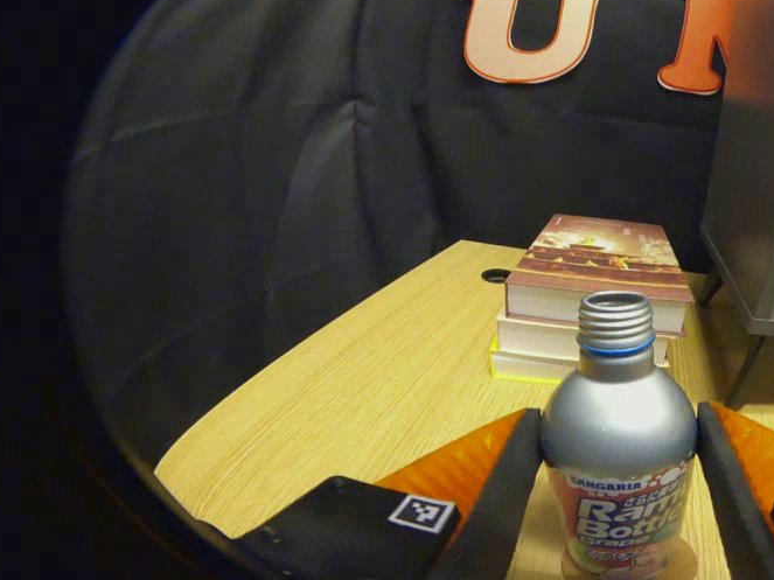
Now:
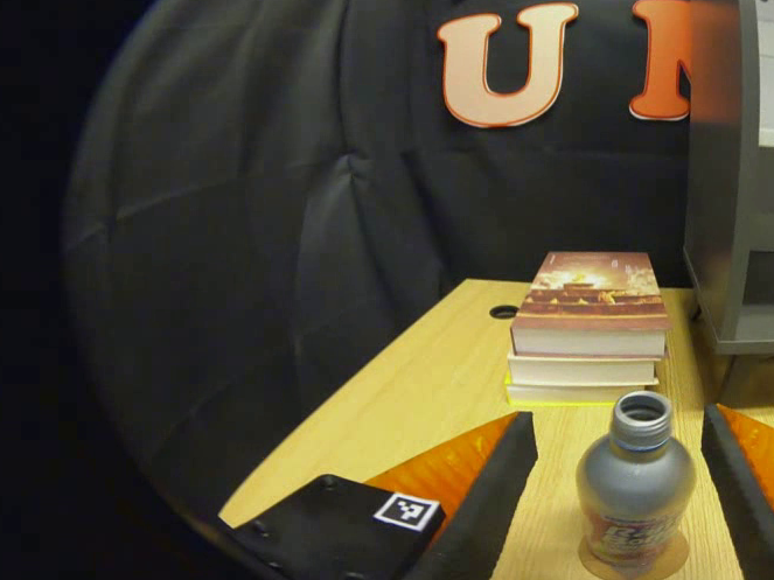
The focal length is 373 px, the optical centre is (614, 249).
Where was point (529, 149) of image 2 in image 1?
[546, 110]
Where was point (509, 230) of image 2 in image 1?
[514, 191]
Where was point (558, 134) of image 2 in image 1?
[579, 96]
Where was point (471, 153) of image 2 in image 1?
[483, 109]
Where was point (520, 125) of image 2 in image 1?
[539, 83]
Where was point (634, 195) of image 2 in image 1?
[652, 168]
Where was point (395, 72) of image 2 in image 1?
[417, 22]
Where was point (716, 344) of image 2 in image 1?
[748, 323]
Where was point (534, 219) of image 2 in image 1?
[542, 182]
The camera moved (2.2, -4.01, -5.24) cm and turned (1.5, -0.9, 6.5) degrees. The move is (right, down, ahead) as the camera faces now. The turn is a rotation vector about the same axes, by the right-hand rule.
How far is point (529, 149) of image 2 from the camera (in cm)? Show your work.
Match in image 1: (546, 110)
Lens distortion: too large to triangulate
Depth ~ 74.5 cm
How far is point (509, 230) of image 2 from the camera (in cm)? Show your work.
Match in image 1: (514, 191)
Lens distortion: too large to triangulate
Depth ~ 81.7 cm
